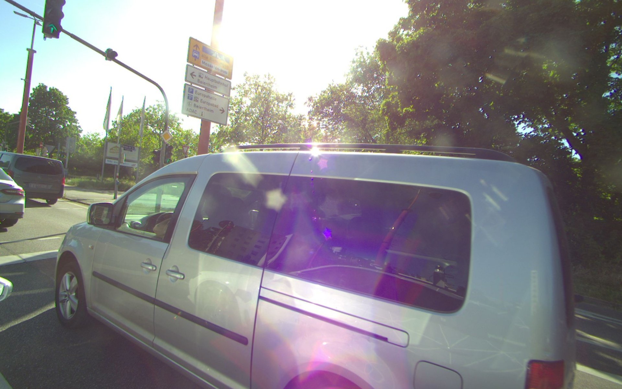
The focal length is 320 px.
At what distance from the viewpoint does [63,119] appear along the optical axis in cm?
5395

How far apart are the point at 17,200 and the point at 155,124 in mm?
34423

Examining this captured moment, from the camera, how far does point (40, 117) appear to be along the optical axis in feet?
172

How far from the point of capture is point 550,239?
1101 mm

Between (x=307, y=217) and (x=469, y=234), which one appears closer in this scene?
(x=469, y=234)

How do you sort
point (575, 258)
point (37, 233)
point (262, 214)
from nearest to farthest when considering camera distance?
point (575, 258)
point (262, 214)
point (37, 233)

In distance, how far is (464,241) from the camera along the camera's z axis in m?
1.36

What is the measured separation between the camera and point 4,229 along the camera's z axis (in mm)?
7451

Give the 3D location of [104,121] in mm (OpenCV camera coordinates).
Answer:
(-21617, -8244, 33295)

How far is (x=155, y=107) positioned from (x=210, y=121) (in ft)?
106

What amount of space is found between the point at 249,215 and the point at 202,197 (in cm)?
36

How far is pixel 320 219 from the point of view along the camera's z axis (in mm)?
1718

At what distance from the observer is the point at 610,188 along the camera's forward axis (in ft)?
49.5

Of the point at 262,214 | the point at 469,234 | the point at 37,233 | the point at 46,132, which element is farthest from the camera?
the point at 46,132

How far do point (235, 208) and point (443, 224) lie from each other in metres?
1.38

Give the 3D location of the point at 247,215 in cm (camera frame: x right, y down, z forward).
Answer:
(-45, 8, 220)

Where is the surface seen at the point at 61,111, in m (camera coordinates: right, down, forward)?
(-42.40, -14.97, 54.03)

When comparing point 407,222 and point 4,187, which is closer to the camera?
point 407,222

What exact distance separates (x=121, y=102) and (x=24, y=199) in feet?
113

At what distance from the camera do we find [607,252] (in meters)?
1.17

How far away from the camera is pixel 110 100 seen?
33.2m

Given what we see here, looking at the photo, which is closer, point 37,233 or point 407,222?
point 407,222

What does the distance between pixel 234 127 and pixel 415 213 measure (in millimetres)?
37105
